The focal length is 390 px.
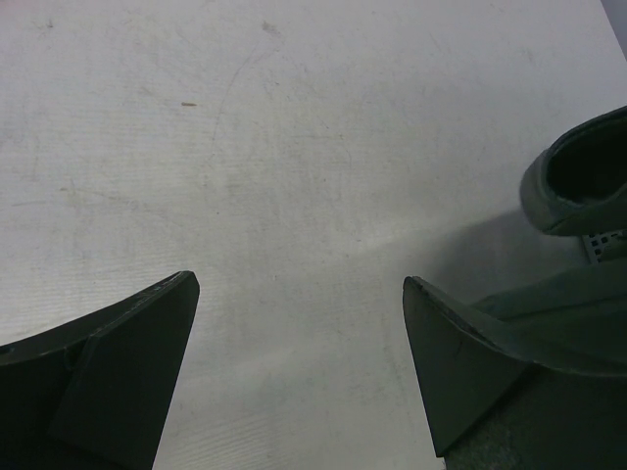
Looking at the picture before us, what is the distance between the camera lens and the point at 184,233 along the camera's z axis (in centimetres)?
30.5

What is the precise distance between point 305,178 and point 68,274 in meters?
0.204

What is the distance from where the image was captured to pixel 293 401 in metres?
0.298

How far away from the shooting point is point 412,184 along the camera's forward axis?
15.71 inches

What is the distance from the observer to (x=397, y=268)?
1.195 feet

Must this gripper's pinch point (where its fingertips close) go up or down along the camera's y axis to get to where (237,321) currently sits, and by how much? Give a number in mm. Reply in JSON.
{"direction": "down", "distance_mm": 47}

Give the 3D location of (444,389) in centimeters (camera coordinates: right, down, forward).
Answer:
(3.5, 4.0, 10.2)

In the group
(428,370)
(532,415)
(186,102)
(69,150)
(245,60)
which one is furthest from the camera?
(245,60)

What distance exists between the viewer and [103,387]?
0.086 m

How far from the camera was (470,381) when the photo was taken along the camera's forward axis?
86 millimetres

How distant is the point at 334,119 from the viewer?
387mm

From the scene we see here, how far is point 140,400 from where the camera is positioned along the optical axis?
10.4cm

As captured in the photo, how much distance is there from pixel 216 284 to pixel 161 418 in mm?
188

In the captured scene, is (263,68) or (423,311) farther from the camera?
(263,68)

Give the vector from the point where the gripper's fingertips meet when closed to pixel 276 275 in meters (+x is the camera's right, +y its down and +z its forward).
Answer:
(-0.024, 0.013, 0.172)

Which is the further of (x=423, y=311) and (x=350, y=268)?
(x=350, y=268)

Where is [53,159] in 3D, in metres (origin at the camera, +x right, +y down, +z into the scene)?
(-0.194, -0.060, 0.286)

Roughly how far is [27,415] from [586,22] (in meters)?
0.834

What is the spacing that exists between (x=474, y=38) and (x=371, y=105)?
0.217 m

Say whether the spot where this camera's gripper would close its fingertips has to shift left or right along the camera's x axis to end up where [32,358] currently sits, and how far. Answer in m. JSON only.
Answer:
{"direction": "left", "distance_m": 0.045}

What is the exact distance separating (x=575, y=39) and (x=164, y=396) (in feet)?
2.457

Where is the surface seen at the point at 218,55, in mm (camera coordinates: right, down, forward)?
(-87, -174, 361)

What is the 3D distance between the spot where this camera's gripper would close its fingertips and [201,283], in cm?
17.0

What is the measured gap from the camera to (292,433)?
0.957 feet

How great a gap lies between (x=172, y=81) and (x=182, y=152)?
0.226 ft

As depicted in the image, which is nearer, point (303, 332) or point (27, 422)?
point (27, 422)

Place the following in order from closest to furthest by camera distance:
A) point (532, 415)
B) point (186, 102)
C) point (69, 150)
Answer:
point (532, 415) → point (69, 150) → point (186, 102)
